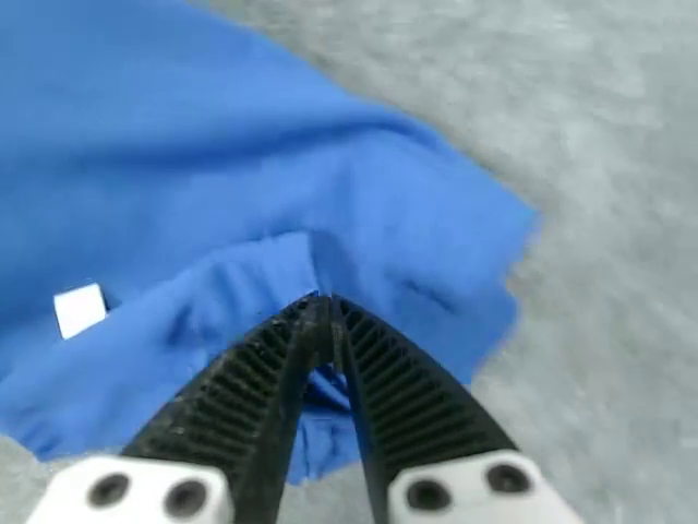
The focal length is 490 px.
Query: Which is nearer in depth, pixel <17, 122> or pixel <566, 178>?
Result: pixel <17, 122>
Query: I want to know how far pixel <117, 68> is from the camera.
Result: 13.8 centimeters
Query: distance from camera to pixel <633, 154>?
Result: 17.1 centimeters
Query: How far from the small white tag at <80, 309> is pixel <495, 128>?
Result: 14.8 centimeters
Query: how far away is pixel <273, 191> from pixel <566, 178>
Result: 10.1 centimeters
